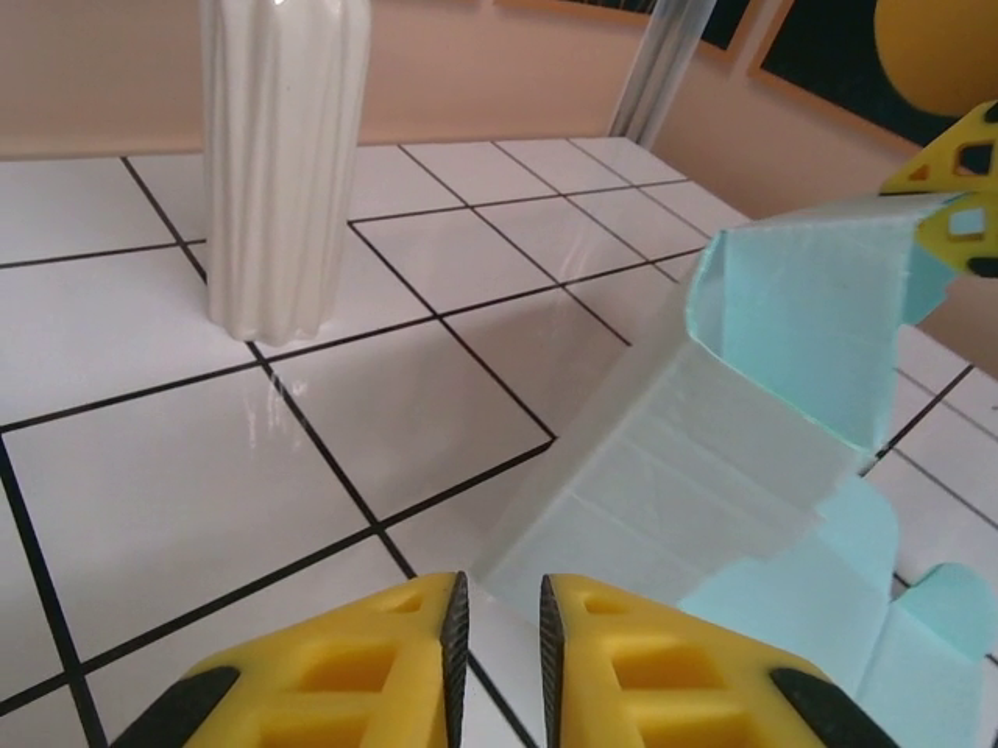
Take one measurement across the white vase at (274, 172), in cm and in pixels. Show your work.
Actual size ≈ 5.5 cm
Edge pixels: (206, 172), (351, 172)
Apparent size = 351 − 206 = 145 px
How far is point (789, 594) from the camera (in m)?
0.26
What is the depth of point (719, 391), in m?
0.12
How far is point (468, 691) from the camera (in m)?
0.20
